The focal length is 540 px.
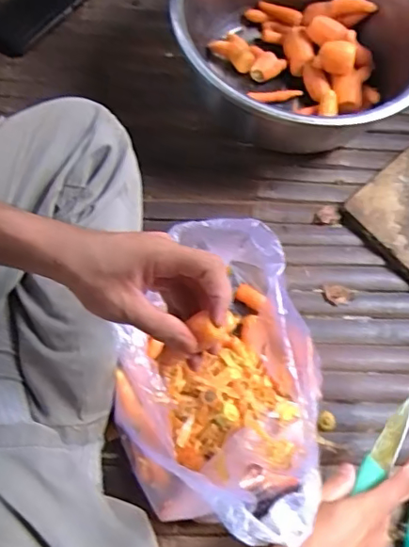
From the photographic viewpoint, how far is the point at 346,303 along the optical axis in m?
0.61

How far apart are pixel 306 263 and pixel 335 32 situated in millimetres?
302

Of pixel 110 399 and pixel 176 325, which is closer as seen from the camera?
pixel 176 325

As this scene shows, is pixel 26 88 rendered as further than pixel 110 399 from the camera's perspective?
Yes

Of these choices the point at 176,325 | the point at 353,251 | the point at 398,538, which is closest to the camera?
the point at 176,325

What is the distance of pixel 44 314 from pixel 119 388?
0.10 m

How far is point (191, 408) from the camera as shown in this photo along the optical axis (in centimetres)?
49.8

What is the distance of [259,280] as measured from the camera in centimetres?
60.2

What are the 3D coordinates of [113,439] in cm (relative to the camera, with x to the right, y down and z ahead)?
(-9.0, 16.2, 54.1)

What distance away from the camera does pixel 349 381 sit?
0.58 metres

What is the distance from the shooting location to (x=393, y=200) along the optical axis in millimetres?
652

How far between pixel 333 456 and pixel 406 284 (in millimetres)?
215

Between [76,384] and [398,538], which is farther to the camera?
[398,538]

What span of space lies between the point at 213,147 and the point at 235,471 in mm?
416

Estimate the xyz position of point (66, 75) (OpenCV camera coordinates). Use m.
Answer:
(-0.182, -0.261, 0.699)

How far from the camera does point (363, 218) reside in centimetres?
63.6

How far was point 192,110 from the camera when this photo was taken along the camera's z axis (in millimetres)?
697

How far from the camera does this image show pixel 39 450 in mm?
441

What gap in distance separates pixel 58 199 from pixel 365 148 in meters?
0.42

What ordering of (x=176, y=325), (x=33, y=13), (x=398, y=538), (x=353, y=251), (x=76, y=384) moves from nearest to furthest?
(x=176, y=325), (x=76, y=384), (x=398, y=538), (x=353, y=251), (x=33, y=13)

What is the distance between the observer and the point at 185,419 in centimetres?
49.1

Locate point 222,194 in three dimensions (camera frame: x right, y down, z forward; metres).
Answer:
(0.022, -0.096, 0.650)

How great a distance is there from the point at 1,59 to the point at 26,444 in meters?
0.51
